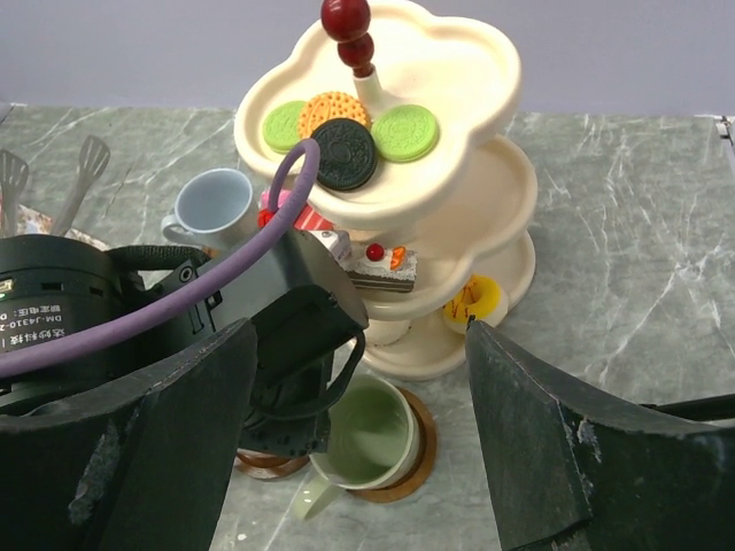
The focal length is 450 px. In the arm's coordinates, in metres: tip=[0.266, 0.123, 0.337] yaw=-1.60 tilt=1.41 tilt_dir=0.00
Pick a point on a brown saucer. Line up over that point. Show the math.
Brown saucer: pixel (415, 479)
Spot straight below the gripper: (417, 462)
Offset right in the image ≈ -0.004 m
Offset up in the image ≈ -0.013 m
Image right, in the arm's axes = (cos(yaw), sin(yaw)) = (cos(-1.60), sin(-1.60)) = (-0.029, -1.000)
Image up, in the arm's axes = (-sin(yaw), cos(yaw)) = (1.000, -0.029)
Move = offset right × image right + offset up × image up = -0.004 × (-0.029, -1.000) + (-0.013) × (1.000, -0.029) = (-0.013, 0.004) m
Goal = tip + move = (0.266, 0.123) + (-0.013, 0.004) = (0.253, 0.127) m
Distance to move = √((-0.013)² + 0.004²) = 0.014 m
Already lined up (within 0.02 m)? 0.014 < 0.02, so yes
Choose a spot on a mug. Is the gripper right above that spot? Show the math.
Mug: pixel (213, 217)
Spot straight below the gripper: (417, 462)
Offset right in the image ≈ -0.222 m
Offset up in the image ≈ 0.256 m
Image right, in the arm's axes = (cos(yaw), sin(yaw)) = (cos(-1.60), sin(-1.60)) = (-0.029, -1.000)
Image up, in the arm's axes = (-sin(yaw), cos(yaw)) = (1.000, -0.029)
Move = offset right × image right + offset up × image up = -0.222 × (-0.029, -1.000) + 0.256 × (1.000, -0.029) = (0.262, 0.215) m
Goal = tip + move = (0.266, 0.123) + (0.262, 0.215) = (0.528, 0.338) m
Distance to move = √(0.262² + 0.215²) = 0.339 m
Lined up (within 0.02 m)? 0.339 ≥ 0.02, so no
